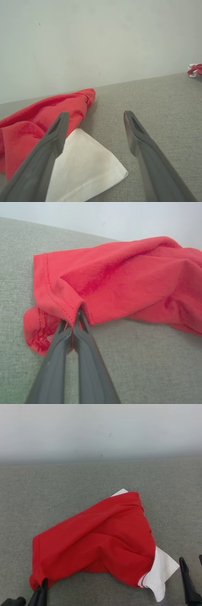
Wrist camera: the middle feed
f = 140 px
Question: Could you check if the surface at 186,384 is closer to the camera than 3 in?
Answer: No.

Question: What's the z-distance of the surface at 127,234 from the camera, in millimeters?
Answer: Looking through the camera, the surface at 127,234 is about 599 mm away.

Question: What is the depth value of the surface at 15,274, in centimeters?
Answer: Measured from the camera, the surface at 15,274 is 15.0 cm away.

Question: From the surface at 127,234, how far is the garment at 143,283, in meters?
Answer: Measured in 3D, the distance from the surface at 127,234 to the garment at 143,283 is 0.507 m.

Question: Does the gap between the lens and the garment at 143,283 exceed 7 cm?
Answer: Yes.

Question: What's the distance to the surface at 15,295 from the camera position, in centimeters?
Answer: The surface at 15,295 is at a depth of 13.0 cm.

